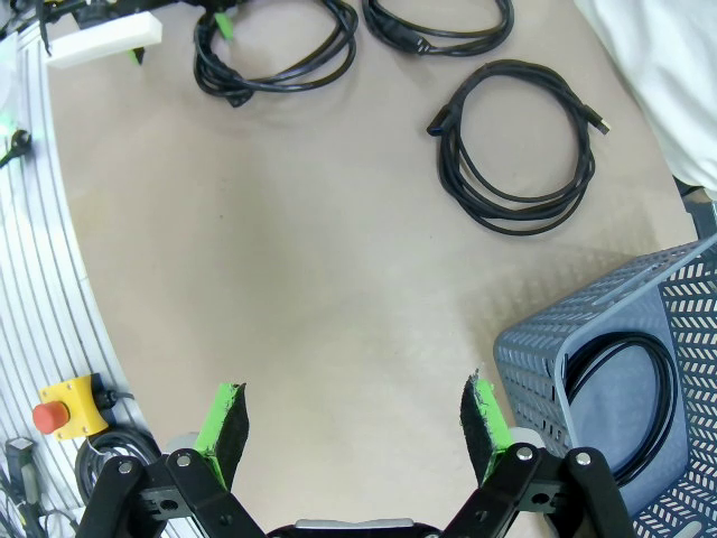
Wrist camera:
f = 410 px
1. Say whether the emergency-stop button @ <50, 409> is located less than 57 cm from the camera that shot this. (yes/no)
Yes.
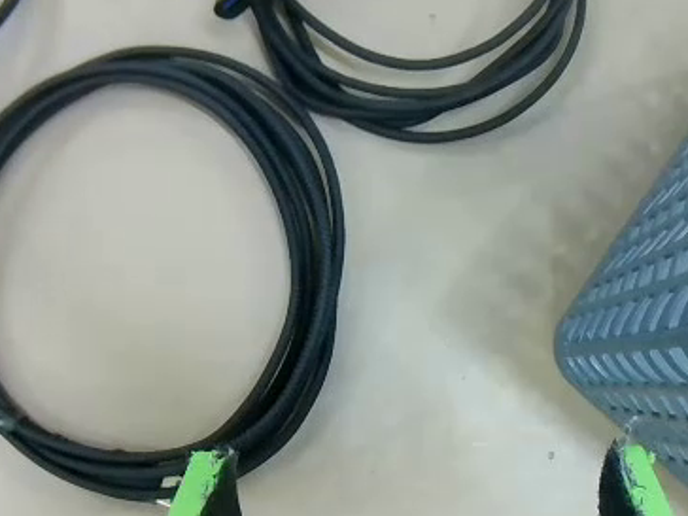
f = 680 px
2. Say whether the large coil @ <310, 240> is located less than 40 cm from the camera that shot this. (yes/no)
Yes.
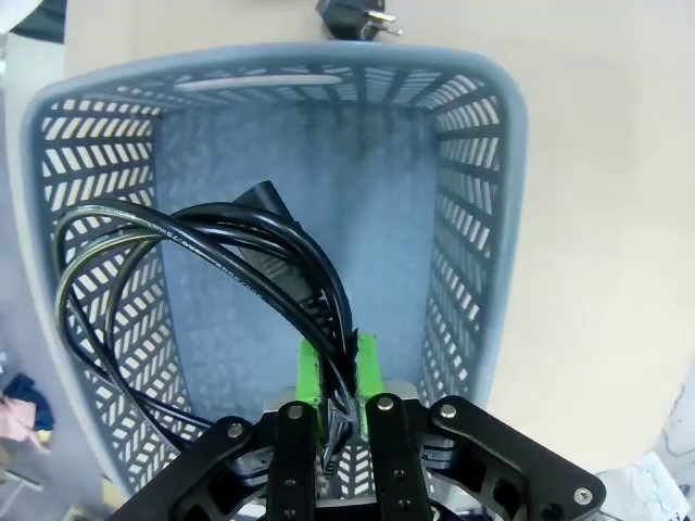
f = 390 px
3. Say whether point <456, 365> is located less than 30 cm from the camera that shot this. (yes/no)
Yes.
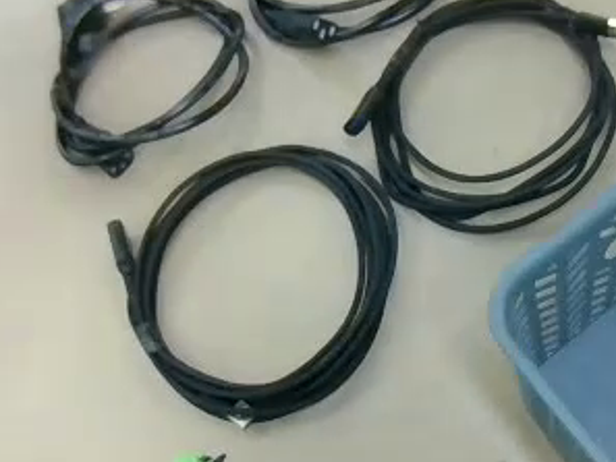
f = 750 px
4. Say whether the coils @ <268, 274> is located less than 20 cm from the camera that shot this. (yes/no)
No.
